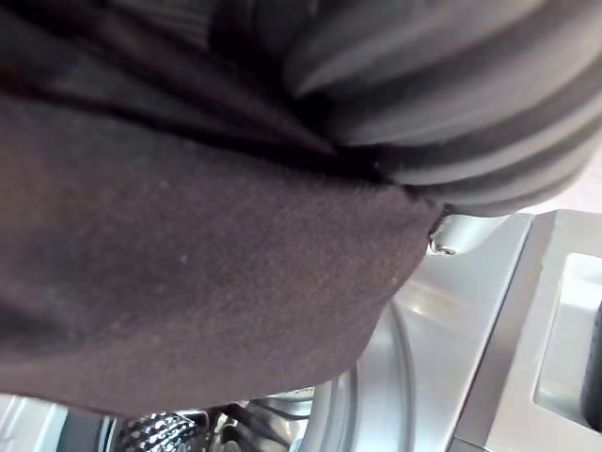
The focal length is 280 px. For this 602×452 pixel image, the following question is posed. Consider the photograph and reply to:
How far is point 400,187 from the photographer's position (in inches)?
2.81

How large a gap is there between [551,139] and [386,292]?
0.054 metres

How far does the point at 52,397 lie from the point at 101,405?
1.3cm

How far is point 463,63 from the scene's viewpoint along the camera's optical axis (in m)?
0.049

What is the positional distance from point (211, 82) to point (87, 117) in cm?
2.1

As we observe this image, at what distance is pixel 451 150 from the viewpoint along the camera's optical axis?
64 millimetres

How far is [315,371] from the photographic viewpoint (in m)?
0.100

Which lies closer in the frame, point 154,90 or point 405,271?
point 154,90

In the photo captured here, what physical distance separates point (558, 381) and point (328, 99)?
0.203m

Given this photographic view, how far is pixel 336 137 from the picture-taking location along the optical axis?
64 mm

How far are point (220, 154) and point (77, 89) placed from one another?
0.023 meters

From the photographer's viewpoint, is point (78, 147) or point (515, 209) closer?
point (78, 147)

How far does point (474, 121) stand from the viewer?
0.059 meters

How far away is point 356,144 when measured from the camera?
0.064 metres

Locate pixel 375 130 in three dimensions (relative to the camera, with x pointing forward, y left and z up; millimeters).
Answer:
(61, -14, 22)

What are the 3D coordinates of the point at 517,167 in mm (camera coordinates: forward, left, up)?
(66, -48, 16)

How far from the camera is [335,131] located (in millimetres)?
63

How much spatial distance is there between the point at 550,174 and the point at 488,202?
0.045 ft

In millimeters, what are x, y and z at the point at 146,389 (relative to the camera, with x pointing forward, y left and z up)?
(76, 43, -41)

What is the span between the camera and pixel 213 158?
0.053 metres
